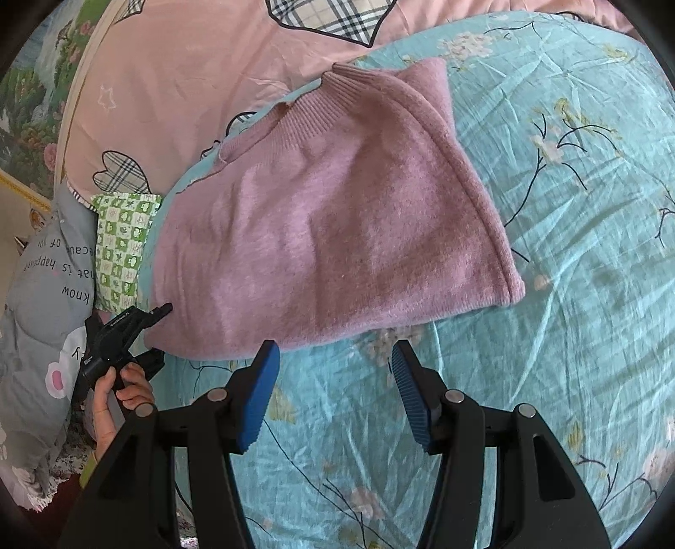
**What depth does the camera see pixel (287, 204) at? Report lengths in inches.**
I'd estimate 9.0 in.

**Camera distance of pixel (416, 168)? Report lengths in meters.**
That's 0.163 m.

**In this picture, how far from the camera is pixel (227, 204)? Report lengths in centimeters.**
Approximately 28.0 cm.

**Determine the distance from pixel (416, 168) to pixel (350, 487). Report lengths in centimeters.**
24.6 cm

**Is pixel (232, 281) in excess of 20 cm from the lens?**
yes

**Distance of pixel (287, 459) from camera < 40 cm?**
yes

